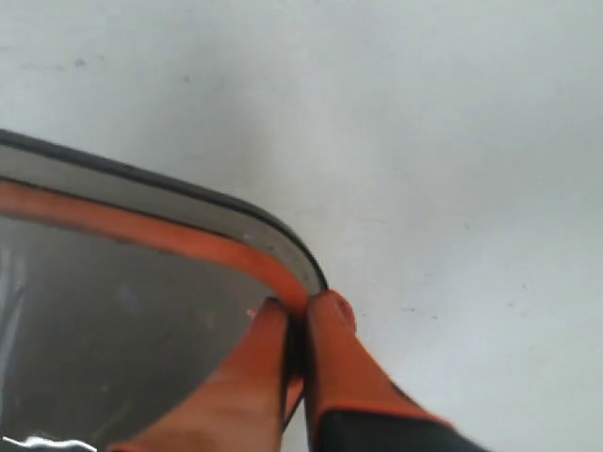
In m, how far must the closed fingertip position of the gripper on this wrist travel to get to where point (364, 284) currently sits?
0.076

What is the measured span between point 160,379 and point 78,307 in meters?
0.043

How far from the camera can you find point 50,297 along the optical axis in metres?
0.172

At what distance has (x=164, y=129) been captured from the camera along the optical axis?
0.560 ft

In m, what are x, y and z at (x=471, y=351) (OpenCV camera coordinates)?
(0.073, 0.062, 0.200)

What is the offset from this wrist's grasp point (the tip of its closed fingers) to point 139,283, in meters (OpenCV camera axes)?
(-0.059, -0.003, 0.054)

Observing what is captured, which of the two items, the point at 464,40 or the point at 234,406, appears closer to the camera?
the point at 234,406

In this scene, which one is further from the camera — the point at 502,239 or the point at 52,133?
the point at 502,239

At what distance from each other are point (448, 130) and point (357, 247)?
0.188ft

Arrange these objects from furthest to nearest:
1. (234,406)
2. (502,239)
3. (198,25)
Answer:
1. (502,239)
2. (198,25)
3. (234,406)

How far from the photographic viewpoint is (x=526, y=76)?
0.576 feet

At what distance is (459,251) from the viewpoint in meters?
0.190

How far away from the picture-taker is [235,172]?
0.579 ft

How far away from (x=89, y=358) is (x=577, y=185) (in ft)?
0.665

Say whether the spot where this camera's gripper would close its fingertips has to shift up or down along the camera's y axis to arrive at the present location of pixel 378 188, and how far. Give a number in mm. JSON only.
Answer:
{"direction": "up", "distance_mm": 39}

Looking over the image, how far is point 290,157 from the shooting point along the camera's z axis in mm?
177

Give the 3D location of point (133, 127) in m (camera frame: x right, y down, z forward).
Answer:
(-0.061, -0.029, 0.170)

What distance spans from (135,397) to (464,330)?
13.8 cm

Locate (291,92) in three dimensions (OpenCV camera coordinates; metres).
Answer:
(-0.003, -0.042, 0.171)

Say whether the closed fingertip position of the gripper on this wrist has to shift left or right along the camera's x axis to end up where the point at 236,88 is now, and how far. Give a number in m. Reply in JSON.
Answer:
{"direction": "left", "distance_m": 0.023}

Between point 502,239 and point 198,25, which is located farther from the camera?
point 502,239

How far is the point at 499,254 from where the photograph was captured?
19.1cm

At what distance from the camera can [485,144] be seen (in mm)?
181

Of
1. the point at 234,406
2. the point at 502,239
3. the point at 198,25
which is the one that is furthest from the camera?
the point at 502,239

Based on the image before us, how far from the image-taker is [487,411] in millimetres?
207

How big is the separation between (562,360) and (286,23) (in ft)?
0.597

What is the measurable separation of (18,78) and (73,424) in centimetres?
13.4
